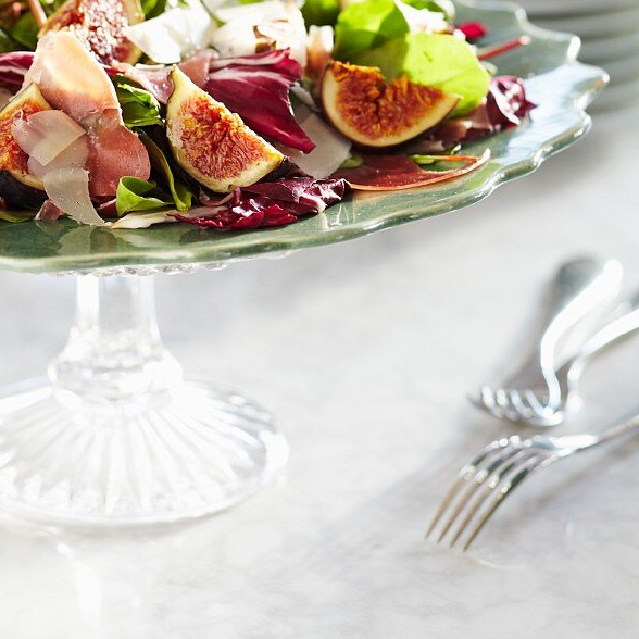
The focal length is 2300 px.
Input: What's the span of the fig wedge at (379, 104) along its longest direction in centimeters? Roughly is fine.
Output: 4 centimeters
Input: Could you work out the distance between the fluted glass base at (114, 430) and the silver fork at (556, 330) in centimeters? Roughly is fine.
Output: 17 centimeters
